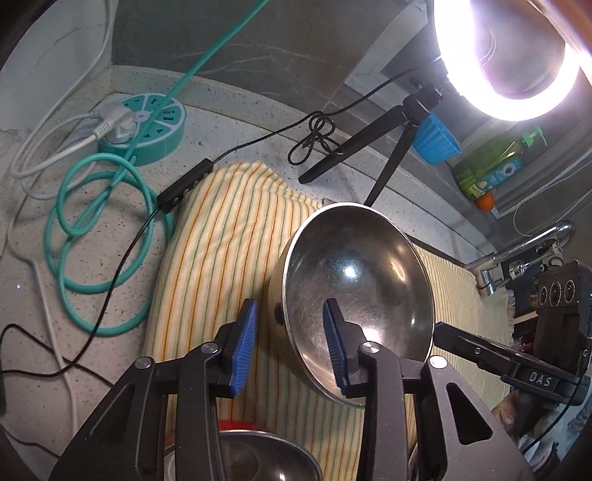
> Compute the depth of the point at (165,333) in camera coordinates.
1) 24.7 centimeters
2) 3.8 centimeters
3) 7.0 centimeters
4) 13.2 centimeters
4
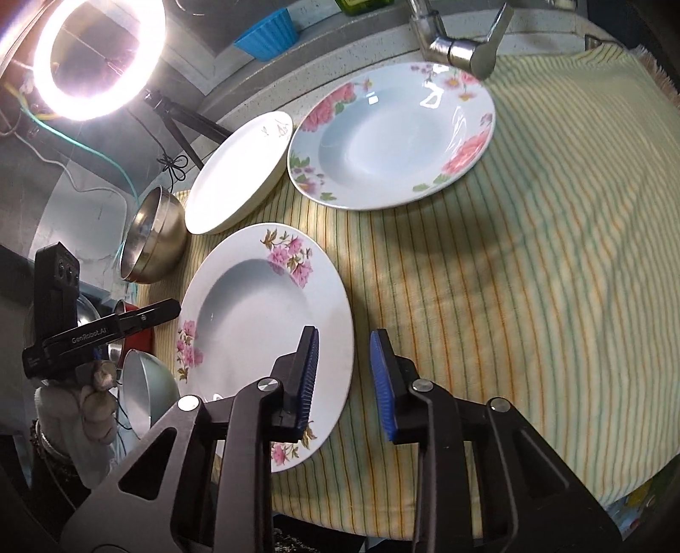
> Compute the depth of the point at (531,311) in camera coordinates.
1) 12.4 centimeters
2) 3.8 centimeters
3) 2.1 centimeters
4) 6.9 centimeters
1
